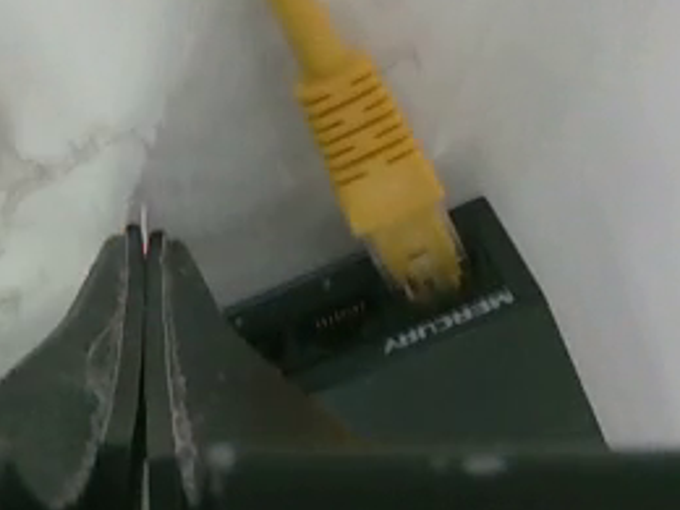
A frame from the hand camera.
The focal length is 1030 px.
[request] Let me know the depth of the spot at pixel <432, 291>.
A: 0.328 meters B: 0.151 meters
[reply] B
[request] From this vantage point, how far off is the spot at pixel <391, 419>?
A: 0.150 meters B: 0.223 meters
[reply] A
[request] In this picture, how far from the camera is the spot at pixel <411, 425>?
A: 0.239 meters B: 0.152 meters
[reply] B
[request] How far away does the spot at pixel <357, 1> sit from the point where this was shot?
A: 0.138 meters B: 0.211 meters C: 0.091 meters D: 0.322 meters
[reply] A
